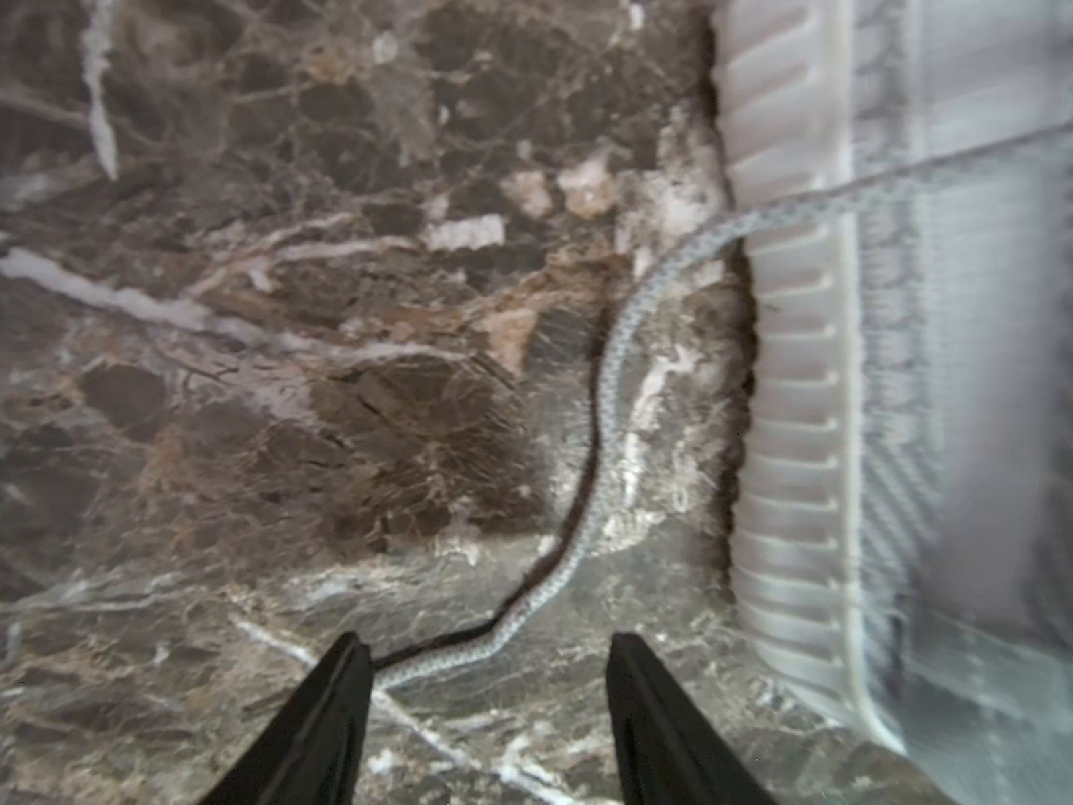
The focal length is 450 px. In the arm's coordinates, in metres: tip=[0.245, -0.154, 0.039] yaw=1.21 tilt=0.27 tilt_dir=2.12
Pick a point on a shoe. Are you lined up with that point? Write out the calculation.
Shoe: at (940, 515)
Spot straight below the gripper: (473, 578)
Offset right in the image ≈ 0.083 m
Offset up in the image ≈ 0.032 m
Image right, in the arm's axes = (cos(yaw), sin(yaw)) = (cos(1.21), sin(1.21)) = (0.353, 0.936)
Image up, in the arm's axes = (-sin(yaw), cos(yaw)) = (-0.936, 0.353)
Move = offset right × image right + offset up × image up = 0.083 × (0.353, 0.936) + 0.032 × (-0.936, 0.353) = (-0.001, 0.089) m
Goal = tip + move = (0.245, -0.154) + (-0.001, 0.089) = (0.244, -0.065) m
Length of the move = √((-0.001)² + 0.089²) = 0.089 m
Lined up (within 0.02 m)? 0.089 ≥ 0.02, so no
